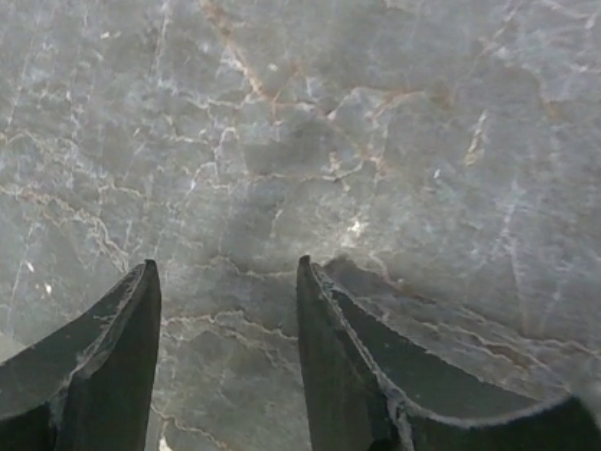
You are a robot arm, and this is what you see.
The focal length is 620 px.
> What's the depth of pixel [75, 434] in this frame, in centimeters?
approx. 6.6 centimeters
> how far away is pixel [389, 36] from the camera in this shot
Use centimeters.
approx. 15.2 centimeters
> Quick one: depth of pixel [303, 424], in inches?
approx. 6.2 inches
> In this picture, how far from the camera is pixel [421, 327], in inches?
approx. 5.8 inches
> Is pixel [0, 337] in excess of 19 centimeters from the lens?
no
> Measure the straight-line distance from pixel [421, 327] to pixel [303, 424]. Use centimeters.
approx. 3.9 centimeters
